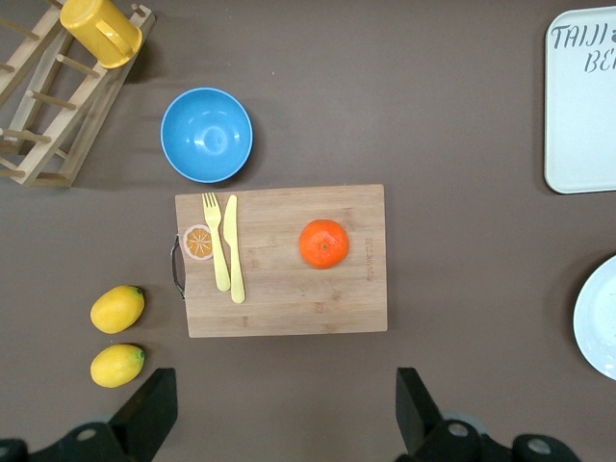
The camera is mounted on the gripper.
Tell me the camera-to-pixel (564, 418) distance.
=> 24.5 in.
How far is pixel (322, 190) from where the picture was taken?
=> 22.9 in.
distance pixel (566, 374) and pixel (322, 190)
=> 20.0 in.
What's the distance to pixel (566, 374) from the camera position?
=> 24.2 in.
